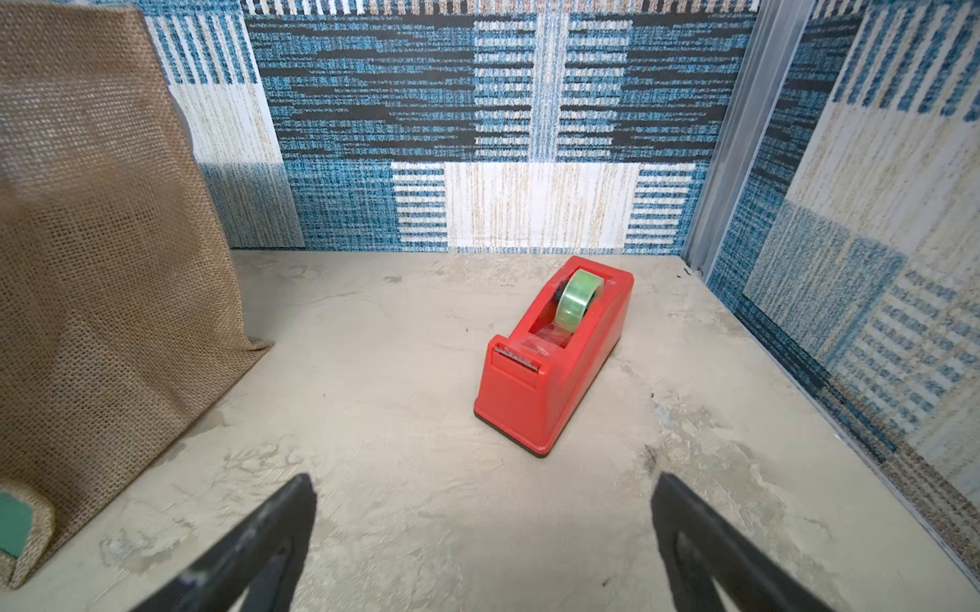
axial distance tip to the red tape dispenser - 4 inches.
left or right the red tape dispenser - Right.
